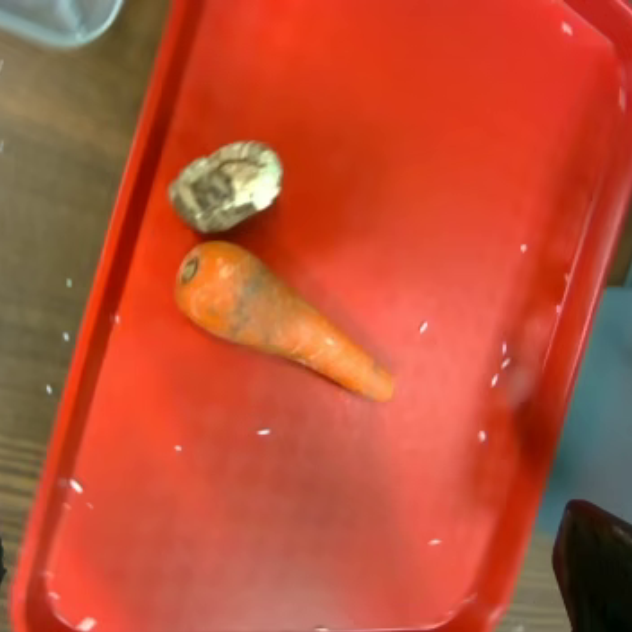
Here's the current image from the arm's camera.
Prompt: What left-right and up-down translation of the end effector aligns it with the tray near [453, 115], leaving depth alone? In millimeters, please. No need to be exact. Answer in JSON. Count right and up as positive.
Response: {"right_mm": 94, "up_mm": 36}

Prompt: Ignoring left-right and up-down, how far ahead of the fingers along the gripper's pointing direction is the tray near [453, 115]? In millimeters, please. No need to be exact. Answer in JSON.
Response: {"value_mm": 255}

